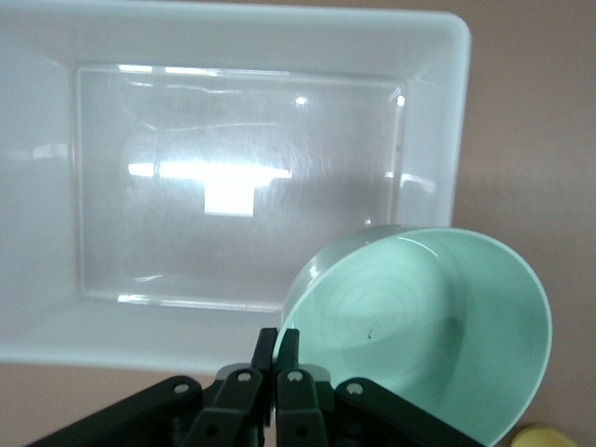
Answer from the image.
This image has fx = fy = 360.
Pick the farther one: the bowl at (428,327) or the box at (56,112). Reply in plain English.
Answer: Of the pair the bowl at (428,327) and the box at (56,112), the one farther out is the box.
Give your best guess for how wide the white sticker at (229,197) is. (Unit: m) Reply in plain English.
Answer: Side to side, the width of the white sticker at (229,197) is about 0.028 metres.
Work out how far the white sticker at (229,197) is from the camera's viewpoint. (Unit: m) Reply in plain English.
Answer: The estimated depth of the white sticker at (229,197) from the camera is 0.331 metres.
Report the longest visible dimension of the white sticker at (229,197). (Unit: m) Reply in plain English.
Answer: The overall length of the white sticker at (229,197) works out to 0.045 metres.
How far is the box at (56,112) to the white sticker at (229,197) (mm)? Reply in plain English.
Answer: The 3D distance between the box at (56,112) and the white sticker at (229,197) comes to 161 millimetres.
